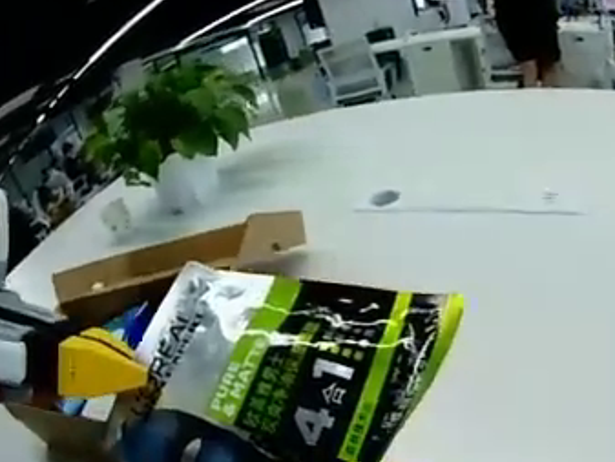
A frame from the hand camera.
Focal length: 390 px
The potted plant near (174, 106) lies at a distance from the pouch near (292, 355) of about 648 millimeters.
The depth of the pouch near (292, 355) is 152 millimeters.
In camera coordinates, the spot at (416, 130) has a depth of 735 millimeters.
The range from the camera to the spot at (250, 393) is 147 millimeters.
